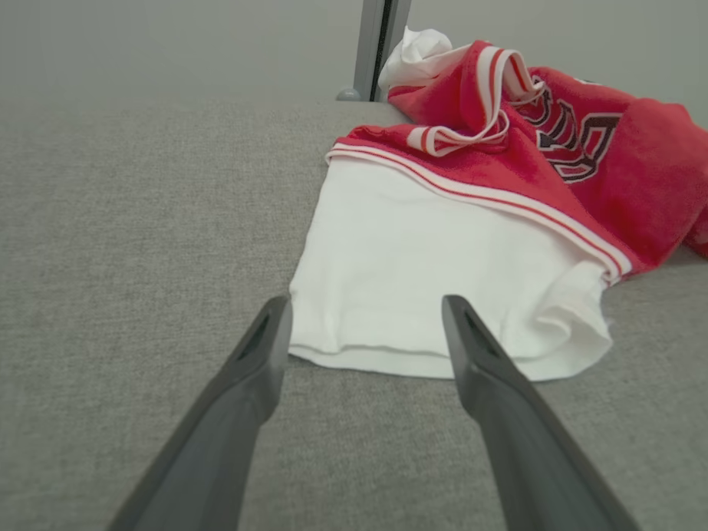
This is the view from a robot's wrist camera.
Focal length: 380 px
The z-distance from the camera to the hem at (377,360) is 13cm.
Along the camera's viewing axis, the spot at (588,431) is 12cm out.
distance from the hem at (377,360) to the spot at (671,210) is roughly 14cm
The segment joining the spot at (588,431) and the spot at (37,272) has a length of 20cm.
